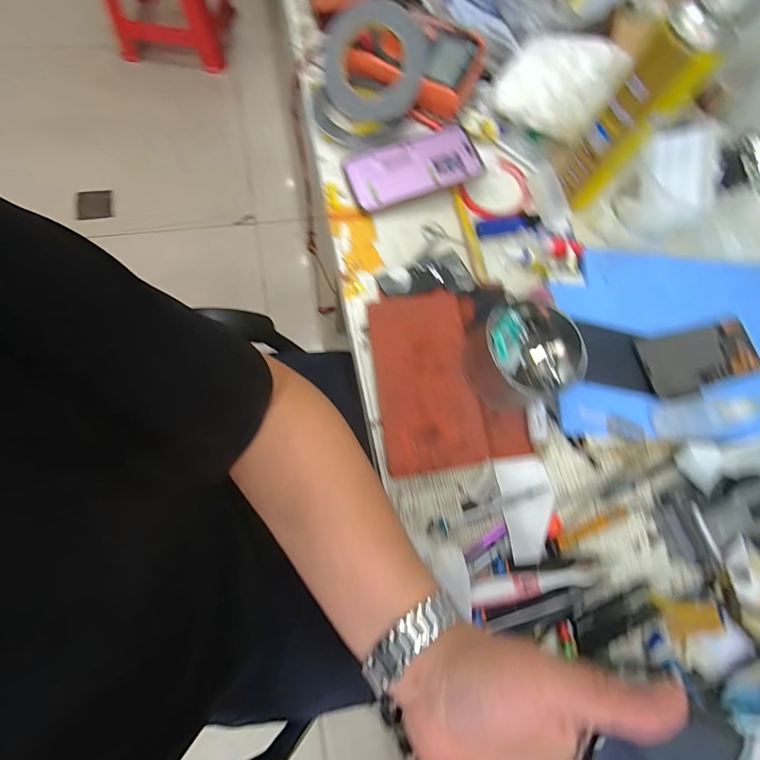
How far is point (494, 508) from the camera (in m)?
0.368
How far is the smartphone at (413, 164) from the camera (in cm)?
46.8
